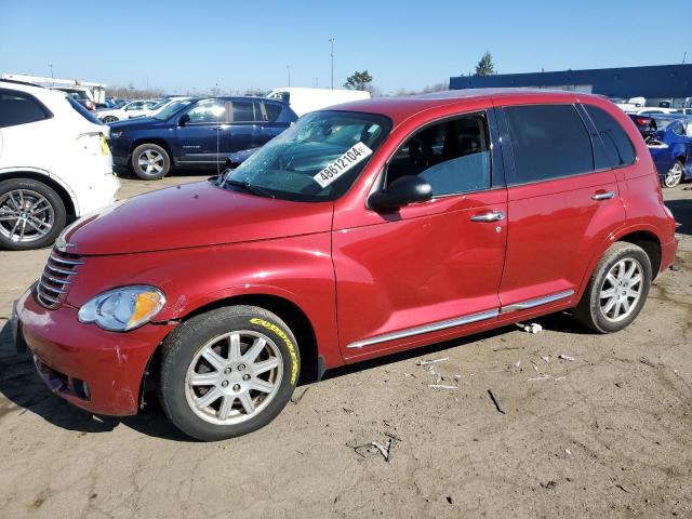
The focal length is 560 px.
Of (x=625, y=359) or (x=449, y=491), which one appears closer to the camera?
(x=449, y=491)

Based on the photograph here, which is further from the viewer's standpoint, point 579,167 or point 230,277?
point 579,167

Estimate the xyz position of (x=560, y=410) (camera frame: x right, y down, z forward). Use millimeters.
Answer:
(1257, 883, 3250)

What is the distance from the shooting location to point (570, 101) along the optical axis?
13.2ft

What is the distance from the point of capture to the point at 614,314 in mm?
4305

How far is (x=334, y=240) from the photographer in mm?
3035

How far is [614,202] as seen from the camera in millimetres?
3986

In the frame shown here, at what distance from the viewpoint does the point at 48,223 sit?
6.38m

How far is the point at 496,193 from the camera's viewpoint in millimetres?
3512

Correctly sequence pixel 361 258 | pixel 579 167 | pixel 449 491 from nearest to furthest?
pixel 449 491 → pixel 361 258 → pixel 579 167

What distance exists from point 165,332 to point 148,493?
0.74 m

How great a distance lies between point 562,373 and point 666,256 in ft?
5.16

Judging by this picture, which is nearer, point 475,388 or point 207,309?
point 207,309

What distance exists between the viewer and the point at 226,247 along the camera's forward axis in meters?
2.85

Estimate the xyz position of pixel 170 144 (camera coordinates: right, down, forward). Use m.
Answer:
(-3.79, -2.49, 11.98)

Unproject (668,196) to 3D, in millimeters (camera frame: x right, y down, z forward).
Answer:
(6342, -1243, 10906)

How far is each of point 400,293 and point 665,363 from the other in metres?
2.05

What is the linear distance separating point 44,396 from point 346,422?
1842 mm

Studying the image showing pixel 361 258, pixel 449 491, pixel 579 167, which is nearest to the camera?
pixel 449 491

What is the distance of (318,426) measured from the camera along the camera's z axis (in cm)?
309

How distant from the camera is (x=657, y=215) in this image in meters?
4.27

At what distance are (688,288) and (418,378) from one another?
3.41 metres

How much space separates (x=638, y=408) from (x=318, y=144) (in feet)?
8.43
